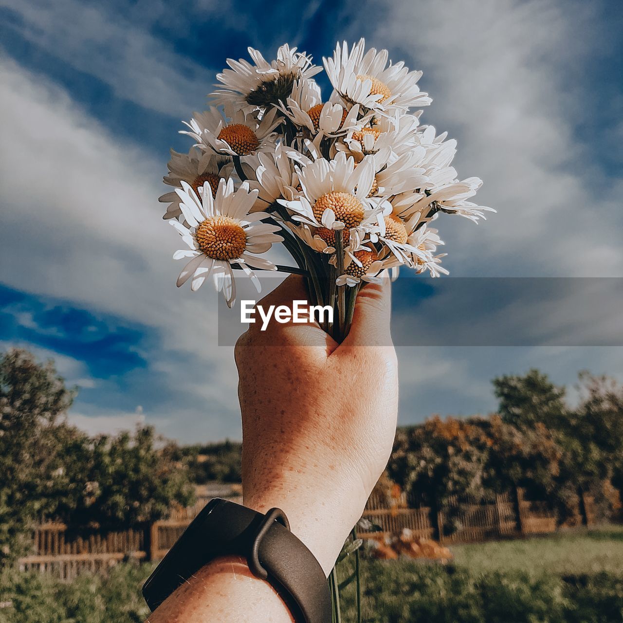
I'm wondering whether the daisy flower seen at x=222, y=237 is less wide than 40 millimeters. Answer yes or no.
no
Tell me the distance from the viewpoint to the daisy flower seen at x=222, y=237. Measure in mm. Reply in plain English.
352 millimeters.
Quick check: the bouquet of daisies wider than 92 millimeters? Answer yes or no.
yes
